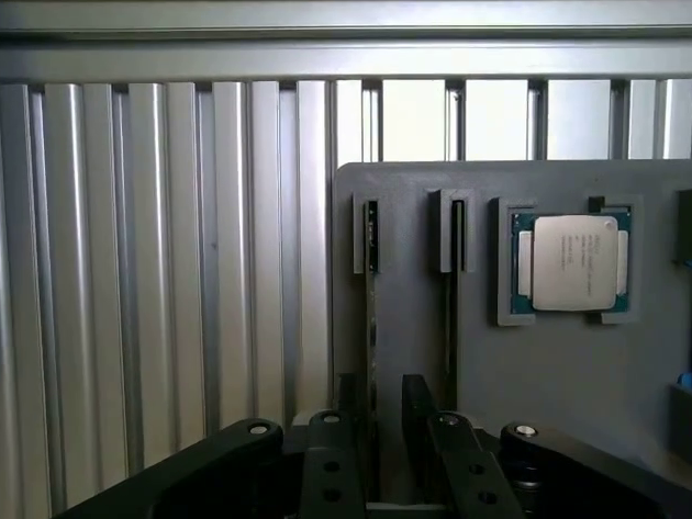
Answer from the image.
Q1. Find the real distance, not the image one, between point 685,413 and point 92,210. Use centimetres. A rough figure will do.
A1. 30

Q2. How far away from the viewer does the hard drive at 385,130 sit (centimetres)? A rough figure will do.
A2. No hard drive visible

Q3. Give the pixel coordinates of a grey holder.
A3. 411,326

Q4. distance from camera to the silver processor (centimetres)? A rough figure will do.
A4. 19

